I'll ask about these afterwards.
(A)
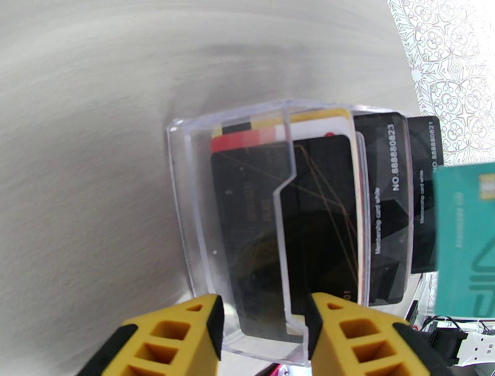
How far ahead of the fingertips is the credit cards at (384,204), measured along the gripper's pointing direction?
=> 1.9 cm along the approach axis.
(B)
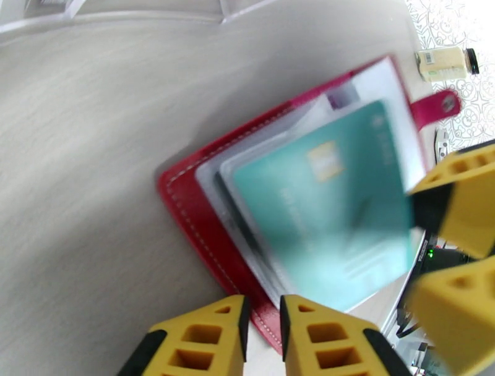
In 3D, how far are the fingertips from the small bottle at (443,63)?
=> 39.8 cm.
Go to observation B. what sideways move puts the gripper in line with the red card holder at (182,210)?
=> 2.5 cm to the left.
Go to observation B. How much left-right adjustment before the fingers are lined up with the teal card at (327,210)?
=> 2.1 cm to the right, approximately.
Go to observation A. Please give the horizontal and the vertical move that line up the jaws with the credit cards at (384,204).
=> You'd go 4.7 cm to the right and 3.7 cm up.
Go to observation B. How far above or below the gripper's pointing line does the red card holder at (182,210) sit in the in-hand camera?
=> Around 4.2 cm up, I think.
